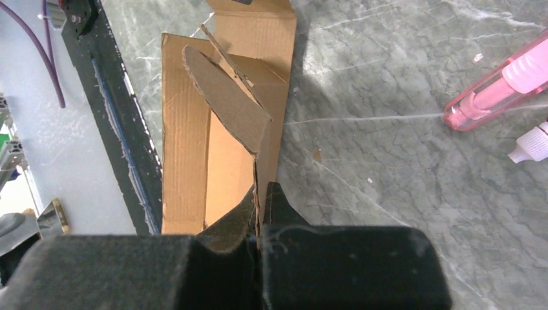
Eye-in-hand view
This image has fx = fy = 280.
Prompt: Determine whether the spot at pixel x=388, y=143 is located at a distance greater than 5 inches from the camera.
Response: Yes

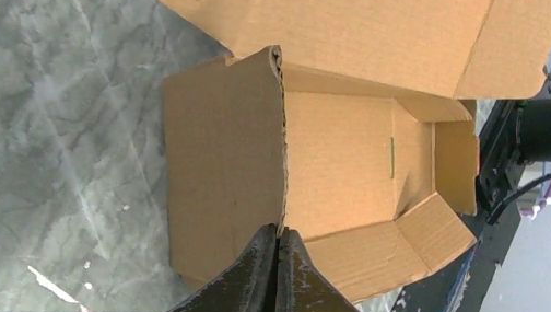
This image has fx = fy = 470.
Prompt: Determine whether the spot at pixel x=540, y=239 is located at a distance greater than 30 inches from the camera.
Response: No

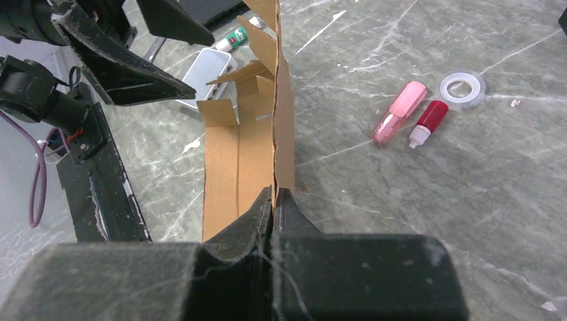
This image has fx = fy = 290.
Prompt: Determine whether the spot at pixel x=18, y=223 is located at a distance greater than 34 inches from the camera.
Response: No

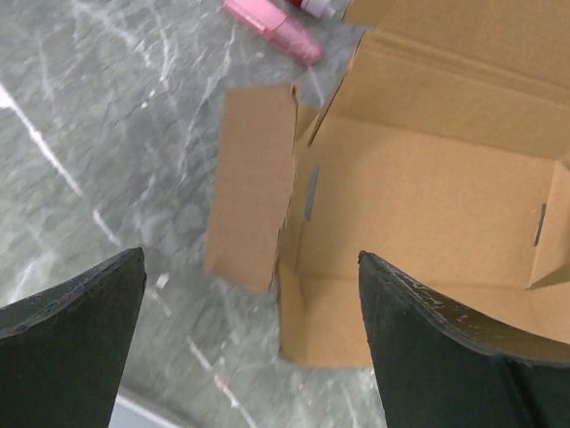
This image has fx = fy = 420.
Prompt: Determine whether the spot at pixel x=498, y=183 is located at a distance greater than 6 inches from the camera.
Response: Yes

